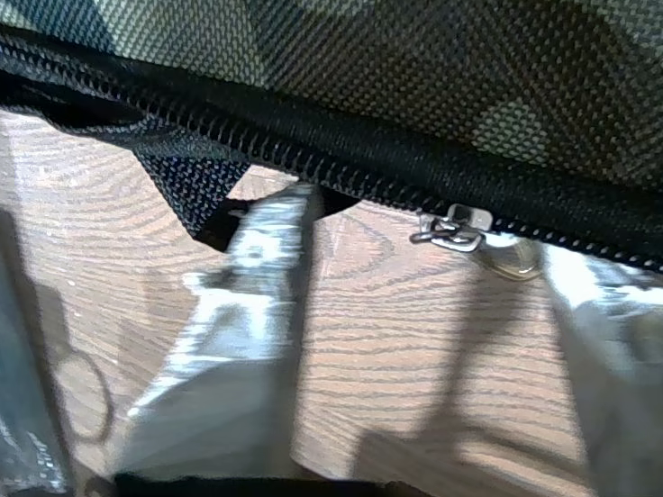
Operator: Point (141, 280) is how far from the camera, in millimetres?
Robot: ~411 mm
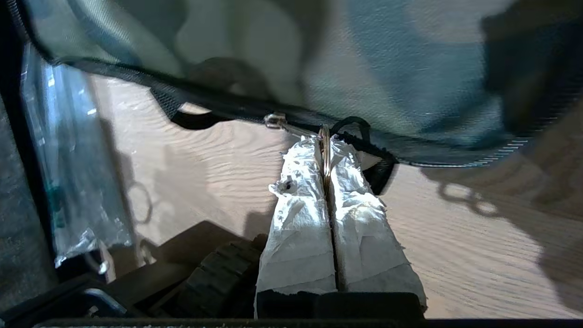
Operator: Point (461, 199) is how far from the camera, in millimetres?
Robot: ~281 mm
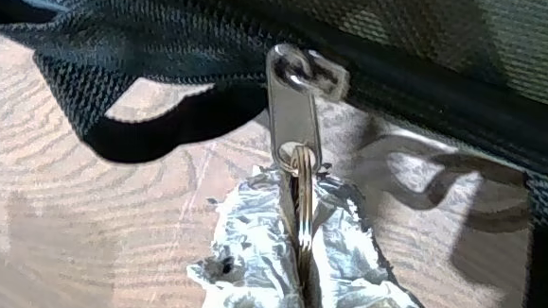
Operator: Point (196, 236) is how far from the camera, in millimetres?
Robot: ~345 mm
